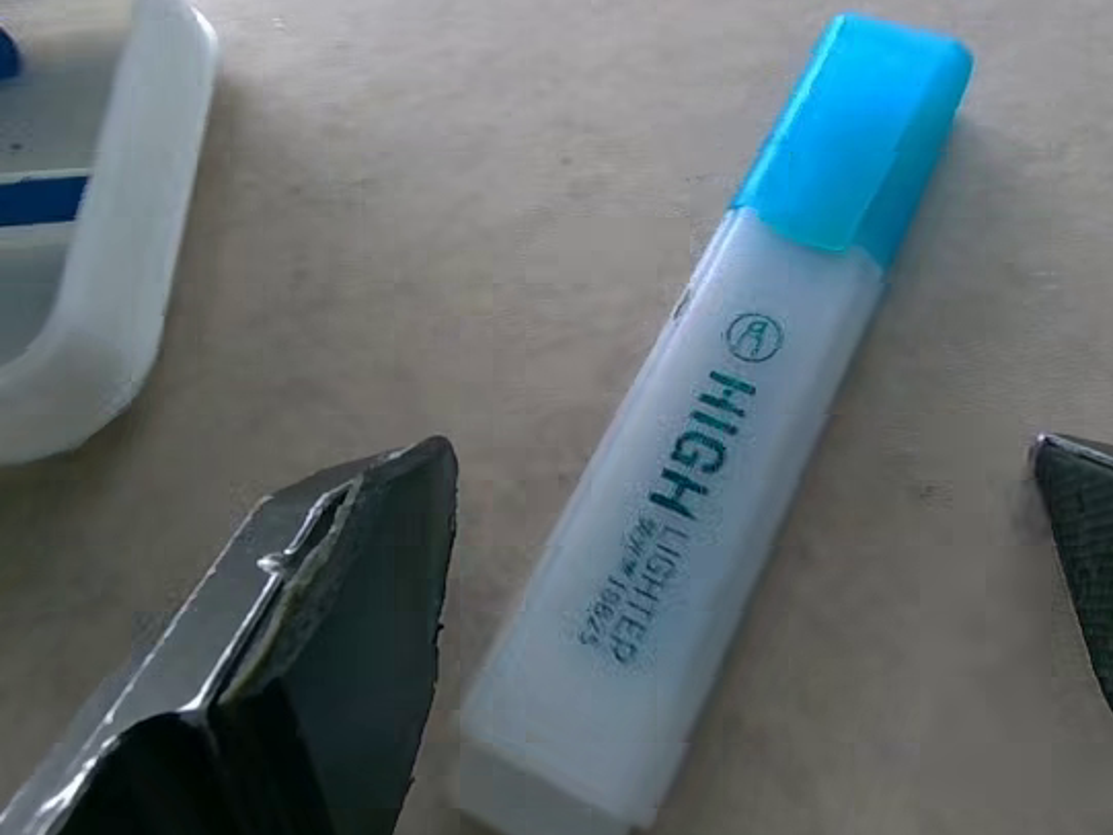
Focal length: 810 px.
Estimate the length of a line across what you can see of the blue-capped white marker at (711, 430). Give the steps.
True size ≈ 2.3 cm
Opposite edges: (630, 392), (801, 473)
Size in the image = √((801 - 630)² + (473 - 392)²) = 189 px
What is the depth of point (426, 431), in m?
0.115
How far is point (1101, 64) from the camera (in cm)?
13.2
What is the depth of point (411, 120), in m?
0.145
